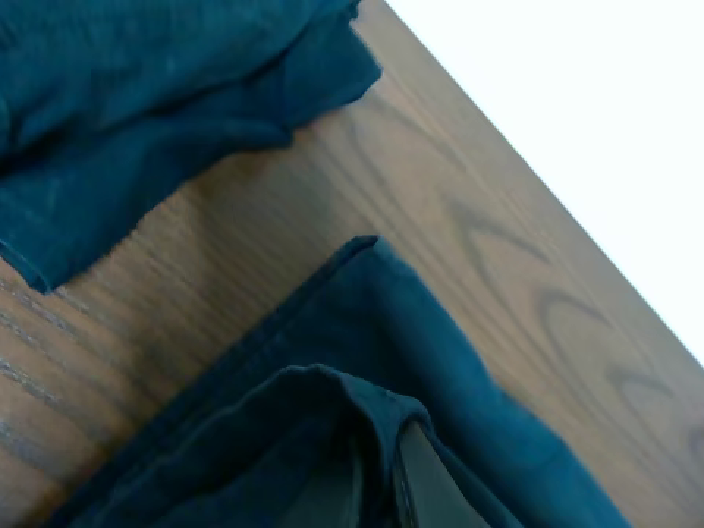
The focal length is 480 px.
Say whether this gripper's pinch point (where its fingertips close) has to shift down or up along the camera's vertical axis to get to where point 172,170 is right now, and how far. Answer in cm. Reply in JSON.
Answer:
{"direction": "up", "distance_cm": 6.9}

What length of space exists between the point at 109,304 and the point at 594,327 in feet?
1.15

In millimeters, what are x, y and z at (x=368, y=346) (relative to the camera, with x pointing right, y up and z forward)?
(9, -44, 255)

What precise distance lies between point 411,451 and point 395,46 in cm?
30.9

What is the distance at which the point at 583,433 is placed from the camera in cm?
33.6

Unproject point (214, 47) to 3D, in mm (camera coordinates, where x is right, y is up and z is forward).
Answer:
(-52, 82, 182)

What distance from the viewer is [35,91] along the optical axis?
13.0 cm

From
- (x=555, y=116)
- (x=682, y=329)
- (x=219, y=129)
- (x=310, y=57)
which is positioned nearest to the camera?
(x=219, y=129)

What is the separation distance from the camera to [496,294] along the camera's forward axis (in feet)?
1.05

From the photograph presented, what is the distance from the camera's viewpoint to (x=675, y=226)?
1.188ft

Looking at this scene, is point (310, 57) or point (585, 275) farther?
point (585, 275)

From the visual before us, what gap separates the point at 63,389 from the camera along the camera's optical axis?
0.575 ft

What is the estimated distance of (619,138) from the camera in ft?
1.08

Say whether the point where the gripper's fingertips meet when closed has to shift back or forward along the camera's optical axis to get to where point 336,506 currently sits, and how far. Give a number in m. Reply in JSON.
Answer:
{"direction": "back", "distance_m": 0.037}

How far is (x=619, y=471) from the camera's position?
35.0cm

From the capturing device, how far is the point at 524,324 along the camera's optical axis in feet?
1.08

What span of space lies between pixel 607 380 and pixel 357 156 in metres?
0.27

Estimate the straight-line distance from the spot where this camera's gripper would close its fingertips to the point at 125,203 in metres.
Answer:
0.12

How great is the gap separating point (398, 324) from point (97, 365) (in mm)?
144

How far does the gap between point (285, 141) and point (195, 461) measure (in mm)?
153

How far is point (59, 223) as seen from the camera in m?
0.15

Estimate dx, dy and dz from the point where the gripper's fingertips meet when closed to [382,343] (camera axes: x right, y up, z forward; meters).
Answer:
(0.013, -0.010, 0.164)

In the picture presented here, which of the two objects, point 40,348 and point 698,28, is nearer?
point 40,348

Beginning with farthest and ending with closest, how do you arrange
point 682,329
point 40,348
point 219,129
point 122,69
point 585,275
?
point 682,329
point 585,275
point 219,129
point 40,348
point 122,69

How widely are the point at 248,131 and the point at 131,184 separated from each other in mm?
64

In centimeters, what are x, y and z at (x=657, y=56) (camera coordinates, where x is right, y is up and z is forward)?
(18.8, 12.7, 28.0)
